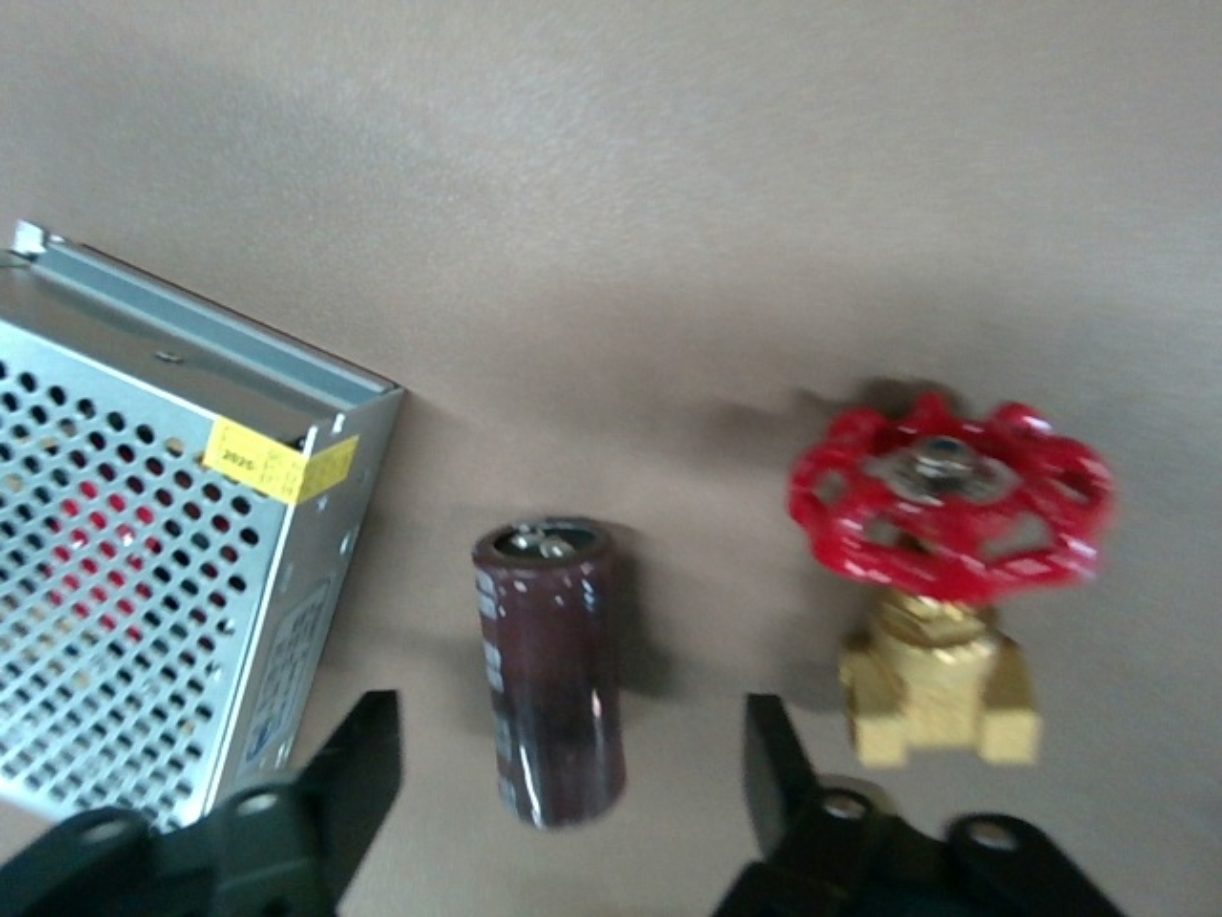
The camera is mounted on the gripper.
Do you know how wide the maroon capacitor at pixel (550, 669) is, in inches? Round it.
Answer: The maroon capacitor at pixel (550, 669): about 1 inch.
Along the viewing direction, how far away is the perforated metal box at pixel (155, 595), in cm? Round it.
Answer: About 14 centimeters.
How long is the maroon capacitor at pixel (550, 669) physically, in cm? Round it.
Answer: Around 7 centimeters long.
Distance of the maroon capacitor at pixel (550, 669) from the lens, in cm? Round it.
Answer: I'd say 15 centimeters.
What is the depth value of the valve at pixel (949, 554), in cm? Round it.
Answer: The depth is 11 centimeters.
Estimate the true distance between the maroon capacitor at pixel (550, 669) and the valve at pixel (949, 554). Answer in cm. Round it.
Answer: Close to 8 centimeters.
